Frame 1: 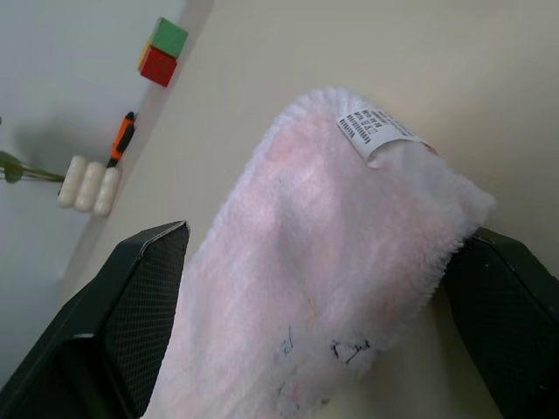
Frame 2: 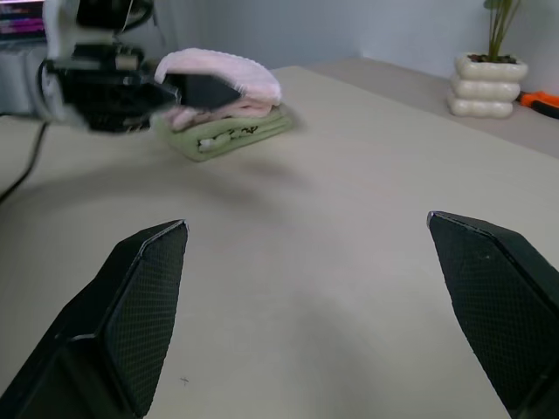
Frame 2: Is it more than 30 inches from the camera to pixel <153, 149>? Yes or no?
no

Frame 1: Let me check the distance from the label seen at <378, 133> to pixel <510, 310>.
2 inches or so.

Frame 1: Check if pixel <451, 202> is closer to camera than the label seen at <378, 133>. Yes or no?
yes

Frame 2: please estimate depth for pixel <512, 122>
20 inches, roughly.

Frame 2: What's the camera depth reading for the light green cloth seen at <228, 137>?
Its depth is about 17 inches.

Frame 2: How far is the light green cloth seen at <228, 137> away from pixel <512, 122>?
Roughly 17 inches.

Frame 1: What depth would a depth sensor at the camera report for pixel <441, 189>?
3 inches, roughly.

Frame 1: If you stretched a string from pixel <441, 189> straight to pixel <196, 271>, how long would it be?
Somewhere around 5 inches.

